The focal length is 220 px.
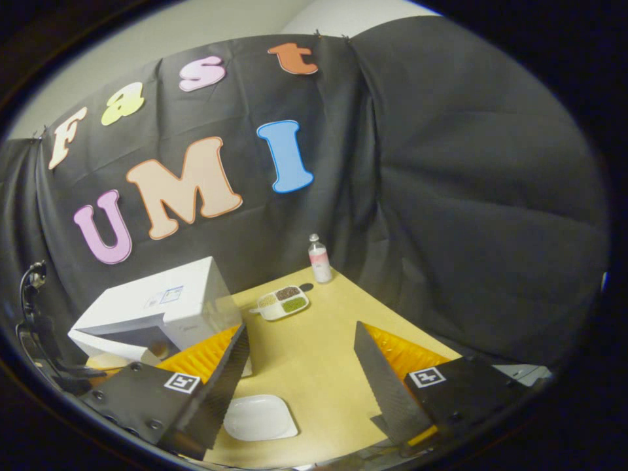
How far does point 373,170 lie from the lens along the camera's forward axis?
2.968 feet

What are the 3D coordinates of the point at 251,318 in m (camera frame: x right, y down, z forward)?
(-0.200, 0.307, 0.611)

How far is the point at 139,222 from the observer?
0.57 m

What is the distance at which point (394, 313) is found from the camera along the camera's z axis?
50.9cm

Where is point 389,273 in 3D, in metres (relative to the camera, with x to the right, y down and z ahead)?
(0.400, 0.220, 1.032)

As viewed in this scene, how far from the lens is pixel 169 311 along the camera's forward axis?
0.28 m

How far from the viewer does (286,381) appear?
0.35m

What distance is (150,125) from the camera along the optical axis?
1.656ft

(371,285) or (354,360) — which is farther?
(371,285)

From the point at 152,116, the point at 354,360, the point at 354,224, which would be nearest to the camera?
the point at 354,360

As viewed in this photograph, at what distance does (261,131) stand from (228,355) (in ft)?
2.65

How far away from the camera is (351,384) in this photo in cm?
31.5

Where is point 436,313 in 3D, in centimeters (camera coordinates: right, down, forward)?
(60.8, 42.4, 83.5)

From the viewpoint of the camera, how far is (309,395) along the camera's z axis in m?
0.30

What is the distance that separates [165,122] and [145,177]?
0.26m

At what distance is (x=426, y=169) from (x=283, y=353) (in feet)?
2.77

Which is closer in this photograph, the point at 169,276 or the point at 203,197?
the point at 169,276

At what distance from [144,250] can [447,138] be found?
3.953ft

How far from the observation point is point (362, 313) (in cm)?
54.6

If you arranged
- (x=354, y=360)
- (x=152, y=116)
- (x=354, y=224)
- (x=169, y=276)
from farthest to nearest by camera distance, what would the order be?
1. (x=354, y=224)
2. (x=152, y=116)
3. (x=169, y=276)
4. (x=354, y=360)

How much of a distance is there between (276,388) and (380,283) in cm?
84.6

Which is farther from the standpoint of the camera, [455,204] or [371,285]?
[371,285]

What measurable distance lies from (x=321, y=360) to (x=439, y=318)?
29.12 inches
